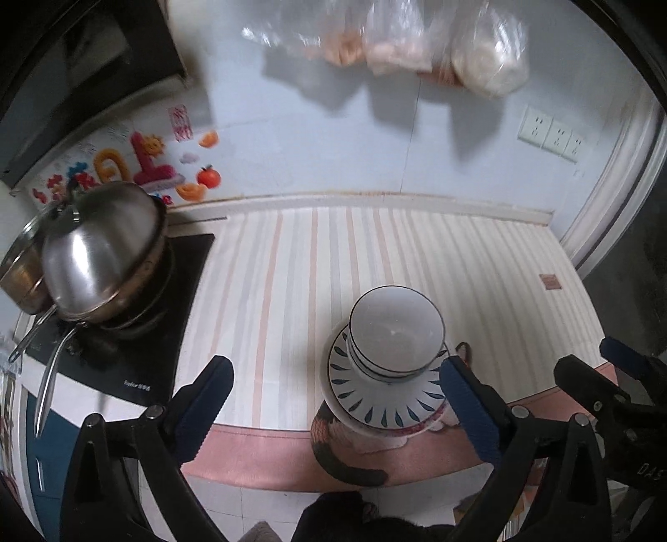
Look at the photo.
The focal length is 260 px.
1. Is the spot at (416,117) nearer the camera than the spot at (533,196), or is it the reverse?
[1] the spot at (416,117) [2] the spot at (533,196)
1
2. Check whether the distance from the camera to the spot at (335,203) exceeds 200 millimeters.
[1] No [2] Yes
2
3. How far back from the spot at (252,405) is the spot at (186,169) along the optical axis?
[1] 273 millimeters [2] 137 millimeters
2
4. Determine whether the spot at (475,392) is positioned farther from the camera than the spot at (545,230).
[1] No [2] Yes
1
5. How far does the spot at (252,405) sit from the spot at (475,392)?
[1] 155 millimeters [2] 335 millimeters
2
